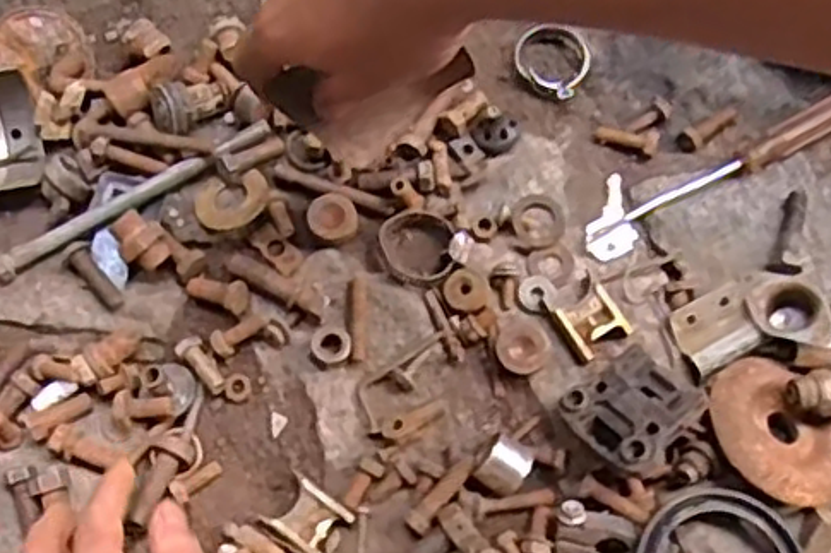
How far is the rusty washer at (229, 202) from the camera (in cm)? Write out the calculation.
Edge pixels: (193, 200), (269, 200)
Real size ≈ 3.9 cm
Apparent size = 269 - 193 = 76 px
Focal length ≈ 980 px
Distance from the camera = focal length * real size / apparent size = 980 * 3.9 / 76 = 50.3 cm
